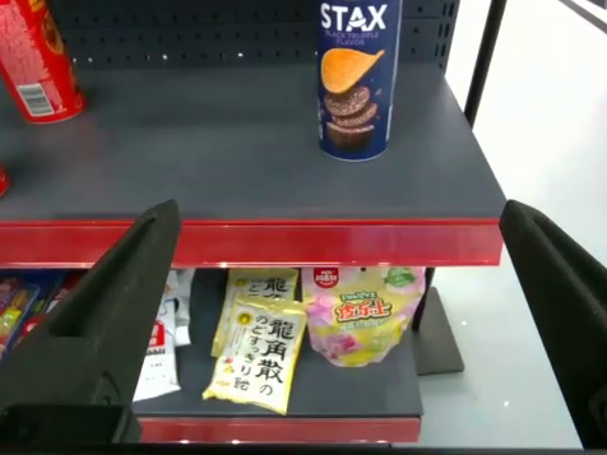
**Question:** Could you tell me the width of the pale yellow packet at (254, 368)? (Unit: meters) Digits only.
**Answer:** 0.122

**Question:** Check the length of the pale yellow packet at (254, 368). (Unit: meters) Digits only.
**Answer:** 0.189

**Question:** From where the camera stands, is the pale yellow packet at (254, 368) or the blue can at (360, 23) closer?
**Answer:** blue can

